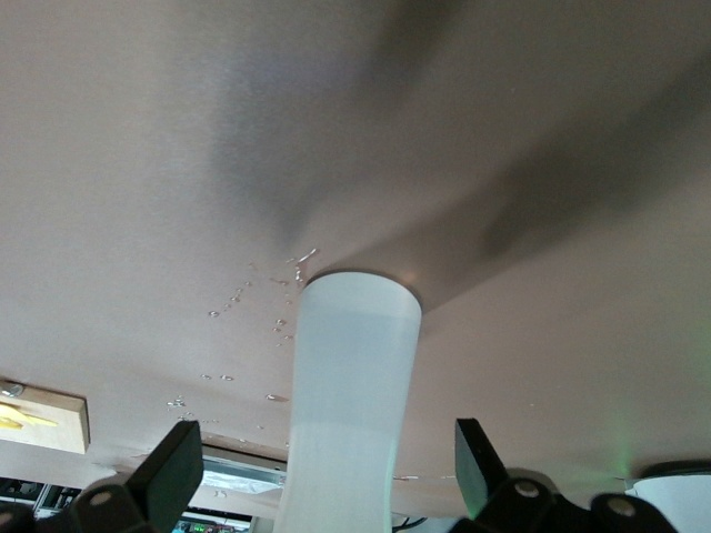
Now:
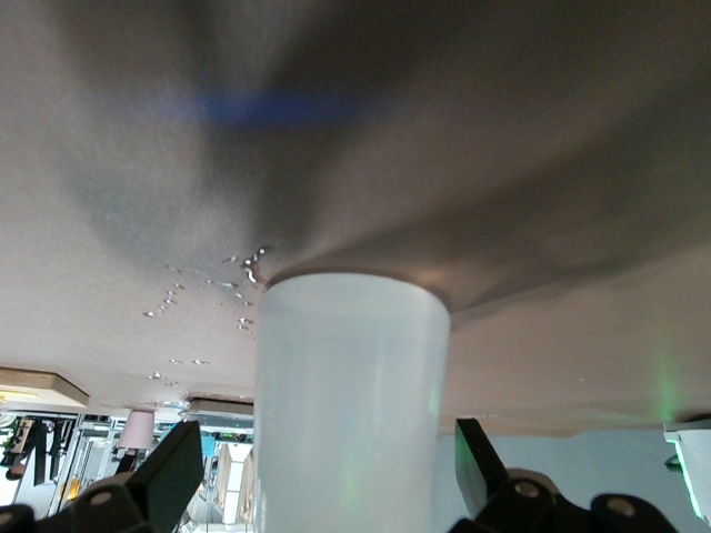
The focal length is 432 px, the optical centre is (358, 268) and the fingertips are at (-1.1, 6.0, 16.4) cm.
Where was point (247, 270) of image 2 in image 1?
[297, 268]
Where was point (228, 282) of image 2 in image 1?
[282, 280]
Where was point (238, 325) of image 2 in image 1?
[274, 327]
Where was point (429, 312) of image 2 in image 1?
[410, 311]
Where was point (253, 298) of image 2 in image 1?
[294, 296]
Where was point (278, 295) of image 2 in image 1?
[314, 292]
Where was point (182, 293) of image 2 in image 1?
[246, 290]
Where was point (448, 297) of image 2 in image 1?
[420, 296]
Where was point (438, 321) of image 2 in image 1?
[415, 320]
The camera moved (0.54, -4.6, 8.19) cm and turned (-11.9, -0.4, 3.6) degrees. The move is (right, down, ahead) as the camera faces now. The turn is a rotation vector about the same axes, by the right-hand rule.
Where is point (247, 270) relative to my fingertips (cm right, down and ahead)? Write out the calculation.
Same point in image 1: (297, 268)
Lens distortion: small
Corrected for the turn = (297, 268) rotated by (11.9, 0.4, -3.6) degrees = (296, 181)
Disparity in y = 181 - 270 = -89 px
Pixels from centre = 181 - 268 = -87 px
Depth = (focal length * move down - pixels from centre * move ahead) / disparity = (432 * (-4.6) - (-87) * 8.19) / (-89) = (-1987.2 - (-712.53)) / (-89) = -1274.67 / (-89) = 14.3 cm
Right of the camera = (x - centre x) * depth / focal length = (247 - 358) * 14.3 / 432 = -3.7 cm
Down from the camera = (y - centre y) * depth / focal length = (270 - 268) * 14.3 / 432 = 0.1 cm
From the fingertips = (right, down, depth) - fingertips = (-3.7, 0.1, 14.3) - (-1.1, 6.0, 16.4) = (-2.6, -5.9, -2.1) cm
If I closed now, would that point be between the fingertips? no
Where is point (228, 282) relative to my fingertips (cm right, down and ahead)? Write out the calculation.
Same point in image 1: (282, 280)
Lens distortion: small
Corrected for the turn = (282, 280) rotated by (11.9, 0.4, -3.6) degrees = (282, 194)
Disparity in y = 194 - 282 = -88 px
Pixels from centre = 194 - 268 = -74 px
Depth = (focal length * move down - pixels from centre * move ahead) / disparity = (432 * (-4.6) - (-74) * 8.19) / (-88) = (-1987.2 - (-606.06)) / (-88) = -1381.14 / (-88) = 15.7 cm
Right of the camera = (x - centre x) * depth / focal length = (228 - 358) * 15.7 / 432 = -4.7 cm
Down from the camera = (y - centre y) * depth / focal length = (282 - 268) * 15.7 / 432 = 0.5 cm
From the fingertips = (right, down, depth) - fingertips = (-4.7, 0.5, 15.7) - (-1.1, 6.0, 16.4) = (-3.6, -5.5, -0.7) cm
If I closed now, would that point be between the fingertips? no
